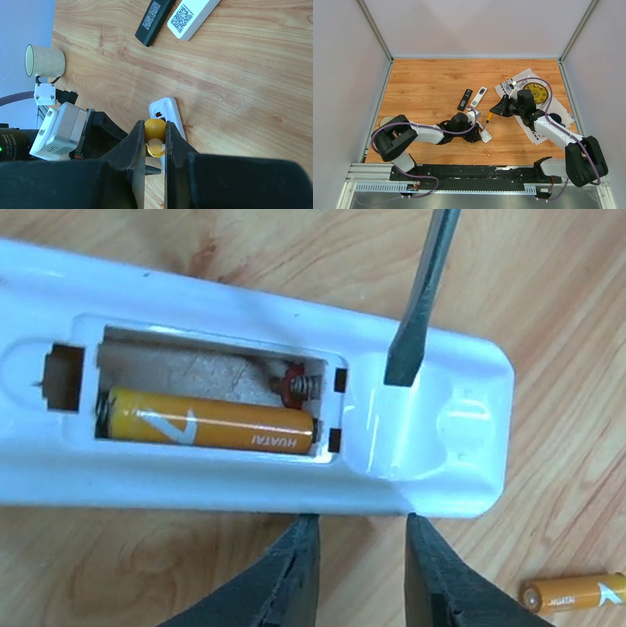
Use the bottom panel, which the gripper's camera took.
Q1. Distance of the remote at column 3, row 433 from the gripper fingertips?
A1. 8 centimetres.

